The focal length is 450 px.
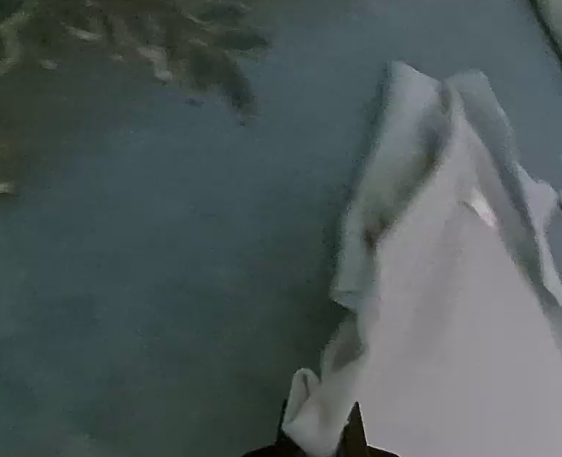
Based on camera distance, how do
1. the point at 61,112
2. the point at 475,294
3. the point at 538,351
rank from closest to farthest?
the point at 61,112 < the point at 475,294 < the point at 538,351

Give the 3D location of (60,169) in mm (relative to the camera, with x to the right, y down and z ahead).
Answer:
(-83, -24, 151)

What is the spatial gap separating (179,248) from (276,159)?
6.3 centimetres

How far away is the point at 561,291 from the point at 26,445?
348 millimetres

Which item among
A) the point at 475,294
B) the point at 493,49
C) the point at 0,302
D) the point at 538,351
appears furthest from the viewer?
the point at 493,49

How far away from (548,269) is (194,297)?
0.823ft

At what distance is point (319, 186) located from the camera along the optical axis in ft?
0.701

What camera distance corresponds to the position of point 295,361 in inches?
7.49

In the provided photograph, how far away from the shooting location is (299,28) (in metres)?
0.226

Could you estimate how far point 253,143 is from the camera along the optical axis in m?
0.198

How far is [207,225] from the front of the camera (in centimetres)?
18.0

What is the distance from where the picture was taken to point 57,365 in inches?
5.48

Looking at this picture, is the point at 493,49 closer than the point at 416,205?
No

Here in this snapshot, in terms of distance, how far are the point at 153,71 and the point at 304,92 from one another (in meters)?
0.078

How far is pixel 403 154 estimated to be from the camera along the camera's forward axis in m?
0.217

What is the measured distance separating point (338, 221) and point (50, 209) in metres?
0.132

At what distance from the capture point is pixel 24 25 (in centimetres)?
14.9

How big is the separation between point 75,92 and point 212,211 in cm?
7.7

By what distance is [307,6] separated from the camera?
23.2cm

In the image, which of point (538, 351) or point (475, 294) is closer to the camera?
point (475, 294)

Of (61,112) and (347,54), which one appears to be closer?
(61,112)

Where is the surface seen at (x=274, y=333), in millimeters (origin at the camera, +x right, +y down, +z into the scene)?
(-3, 45, 187)

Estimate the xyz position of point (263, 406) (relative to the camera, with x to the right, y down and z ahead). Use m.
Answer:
(-0.008, 0.075, 0.179)
